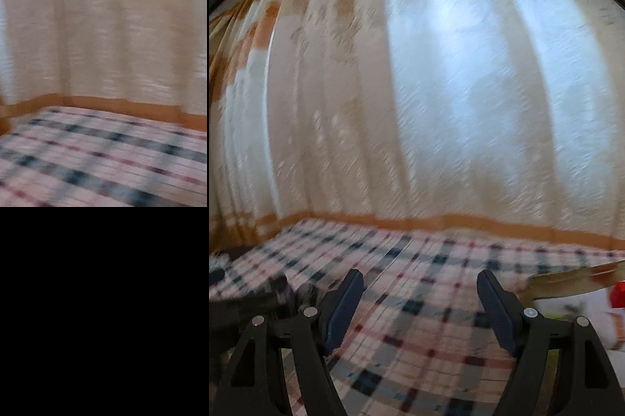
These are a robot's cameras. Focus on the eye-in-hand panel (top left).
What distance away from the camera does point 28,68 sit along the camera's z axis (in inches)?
17.78

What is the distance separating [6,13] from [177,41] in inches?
12.46

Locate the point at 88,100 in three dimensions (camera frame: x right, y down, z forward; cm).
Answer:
(-3.0, -0.6, 44.7)

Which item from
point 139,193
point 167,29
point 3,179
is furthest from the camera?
point 167,29

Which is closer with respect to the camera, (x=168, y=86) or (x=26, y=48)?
(x=168, y=86)

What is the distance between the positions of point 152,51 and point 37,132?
233 mm

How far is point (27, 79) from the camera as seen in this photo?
463 millimetres

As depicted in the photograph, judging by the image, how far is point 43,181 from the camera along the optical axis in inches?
9.84

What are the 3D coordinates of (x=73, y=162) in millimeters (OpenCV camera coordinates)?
(-39, 76, 283)

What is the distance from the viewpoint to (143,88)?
387 millimetres

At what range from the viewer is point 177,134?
0.340 metres

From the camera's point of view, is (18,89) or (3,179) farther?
(18,89)

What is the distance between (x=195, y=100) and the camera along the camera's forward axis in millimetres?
343

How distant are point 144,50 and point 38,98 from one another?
0.827 feet

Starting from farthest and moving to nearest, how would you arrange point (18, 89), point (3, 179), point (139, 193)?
point (18, 89) > point (3, 179) > point (139, 193)

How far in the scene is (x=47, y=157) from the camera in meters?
0.297

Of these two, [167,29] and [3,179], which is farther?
[167,29]

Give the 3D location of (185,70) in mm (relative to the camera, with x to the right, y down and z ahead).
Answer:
(126, -55, 338)

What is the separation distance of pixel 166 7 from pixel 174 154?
21.7 centimetres

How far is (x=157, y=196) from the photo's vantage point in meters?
0.218

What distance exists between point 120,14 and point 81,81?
0.499 ft

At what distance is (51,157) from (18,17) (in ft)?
0.929

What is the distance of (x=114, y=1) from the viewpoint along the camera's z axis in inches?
13.65
